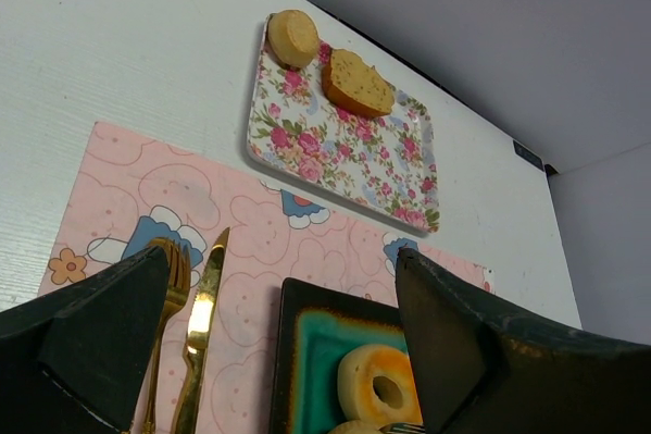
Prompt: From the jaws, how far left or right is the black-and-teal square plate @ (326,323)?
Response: 0.035 meters to the right.

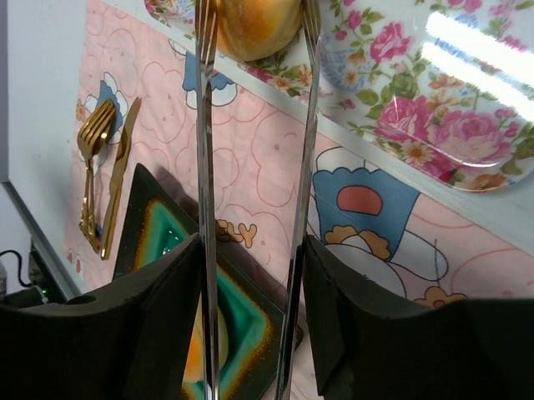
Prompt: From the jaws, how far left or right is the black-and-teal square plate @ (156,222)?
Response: 0.099 meters to the left.

